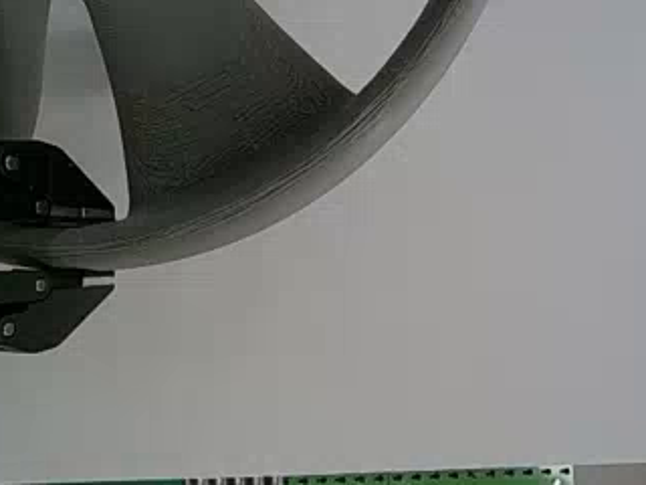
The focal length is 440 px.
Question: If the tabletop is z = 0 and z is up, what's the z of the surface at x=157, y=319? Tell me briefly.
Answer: It's 0 centimeters up.

